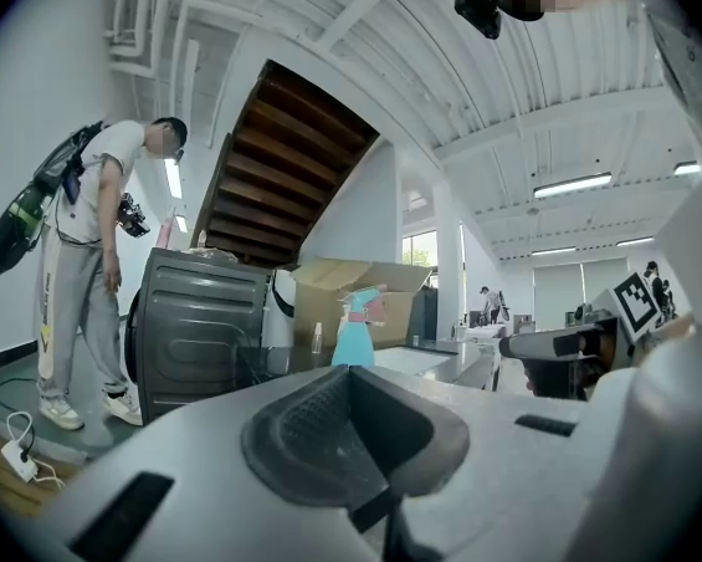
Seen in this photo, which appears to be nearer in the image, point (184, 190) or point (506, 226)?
point (184, 190)

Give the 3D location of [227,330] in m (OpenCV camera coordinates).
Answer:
(-0.497, 0.203, 0.664)

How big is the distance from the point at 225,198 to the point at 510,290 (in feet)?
22.920

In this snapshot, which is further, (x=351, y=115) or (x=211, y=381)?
(x=351, y=115)

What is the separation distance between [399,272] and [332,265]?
51.6 cm

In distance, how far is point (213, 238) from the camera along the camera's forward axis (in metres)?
1.921

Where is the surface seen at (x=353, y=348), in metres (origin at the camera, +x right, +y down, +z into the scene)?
(0.005, 0.115, 0.307)

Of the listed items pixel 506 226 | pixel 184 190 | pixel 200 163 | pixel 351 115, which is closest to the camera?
pixel 351 115

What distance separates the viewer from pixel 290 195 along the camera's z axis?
6.501 ft

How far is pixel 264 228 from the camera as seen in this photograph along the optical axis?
2197 mm

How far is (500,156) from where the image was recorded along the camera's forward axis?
1.686m

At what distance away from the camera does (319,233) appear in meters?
2.333

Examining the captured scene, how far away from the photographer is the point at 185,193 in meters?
2.372

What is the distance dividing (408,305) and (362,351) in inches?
32.33

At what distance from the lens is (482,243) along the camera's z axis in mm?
3665

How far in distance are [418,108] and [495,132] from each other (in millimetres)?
836

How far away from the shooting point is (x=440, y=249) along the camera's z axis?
1988 millimetres

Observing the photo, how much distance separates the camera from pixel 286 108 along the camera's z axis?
123.6cm

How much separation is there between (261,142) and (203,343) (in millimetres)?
1713

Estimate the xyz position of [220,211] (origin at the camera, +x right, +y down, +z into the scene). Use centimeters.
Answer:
(-142.5, -75.3, 171.7)

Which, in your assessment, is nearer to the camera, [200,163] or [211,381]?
[211,381]

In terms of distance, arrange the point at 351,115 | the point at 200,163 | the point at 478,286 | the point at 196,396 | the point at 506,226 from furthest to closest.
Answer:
the point at 478,286 → the point at 506,226 → the point at 200,163 → the point at 351,115 → the point at 196,396

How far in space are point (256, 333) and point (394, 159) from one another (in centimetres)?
182.6
